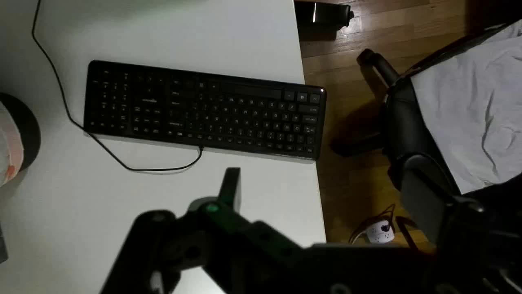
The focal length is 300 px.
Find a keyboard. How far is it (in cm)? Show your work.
Location: (195, 108)
Edge pixels: (85, 96), (324, 124)
Size in the image = sqrt((324 - 85)**2 + (124 - 96)**2) = 241 px
Actual size ~ 44.2 cm
Depth = focal length * actual size / size in the image = 300 * 44.2 / 241 = 55.0 cm
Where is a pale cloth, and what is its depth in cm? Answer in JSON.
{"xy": [469, 110], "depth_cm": 77.1}
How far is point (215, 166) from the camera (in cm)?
58.3
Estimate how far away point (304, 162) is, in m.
0.572
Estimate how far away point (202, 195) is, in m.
0.591
